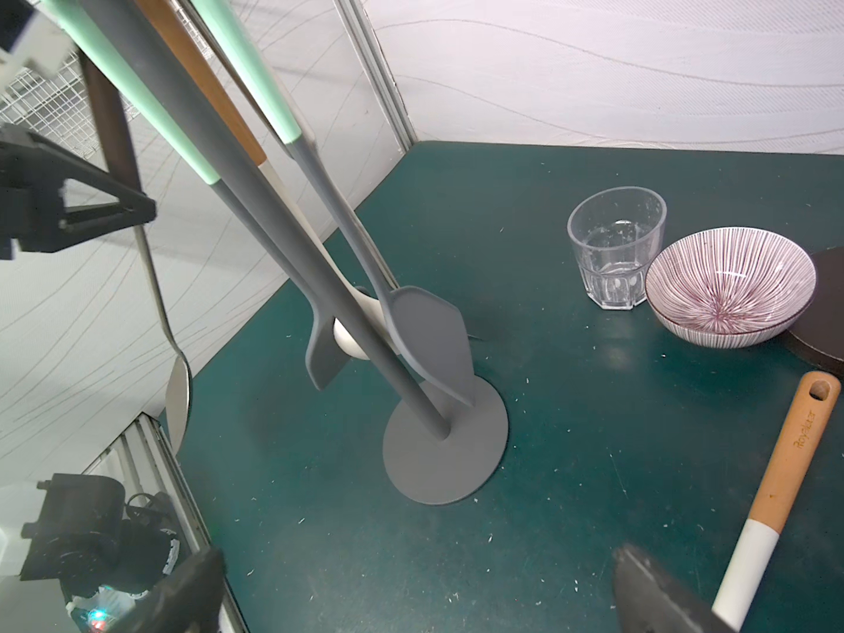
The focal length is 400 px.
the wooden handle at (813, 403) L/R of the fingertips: right
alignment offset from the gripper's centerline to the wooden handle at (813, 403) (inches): right by 11.3, down by 3.0
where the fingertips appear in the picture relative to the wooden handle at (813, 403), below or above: below
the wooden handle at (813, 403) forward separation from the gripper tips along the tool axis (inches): 7.1
